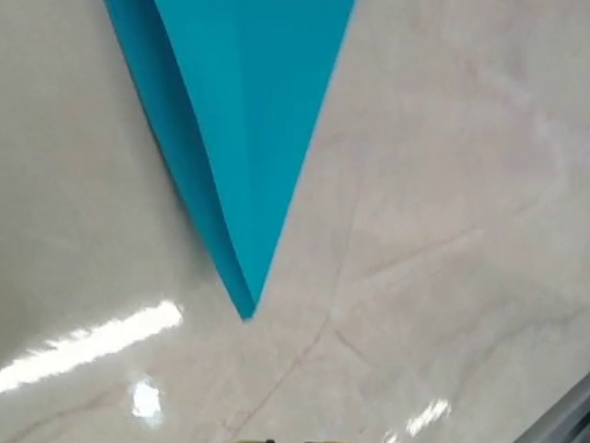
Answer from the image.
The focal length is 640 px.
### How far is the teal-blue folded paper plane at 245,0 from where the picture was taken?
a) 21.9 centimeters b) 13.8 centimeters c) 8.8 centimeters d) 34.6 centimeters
b) 13.8 centimeters

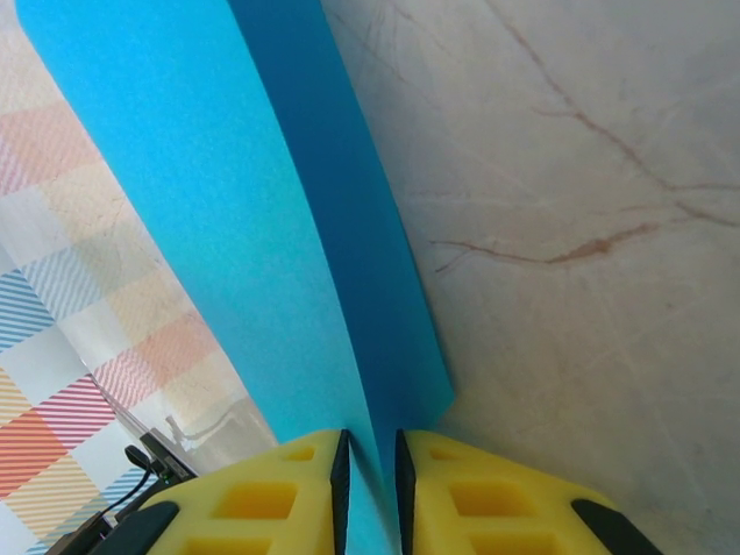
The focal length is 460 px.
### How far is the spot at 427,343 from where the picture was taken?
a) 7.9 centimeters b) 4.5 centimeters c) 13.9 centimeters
a) 7.9 centimeters

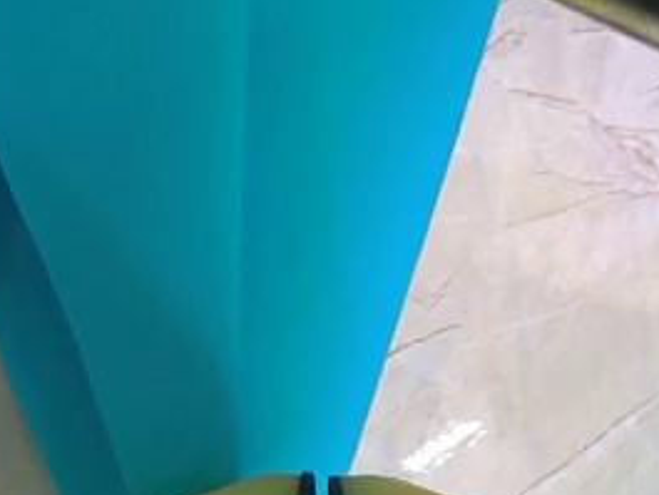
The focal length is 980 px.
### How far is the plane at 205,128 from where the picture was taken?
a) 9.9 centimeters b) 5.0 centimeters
a) 9.9 centimeters

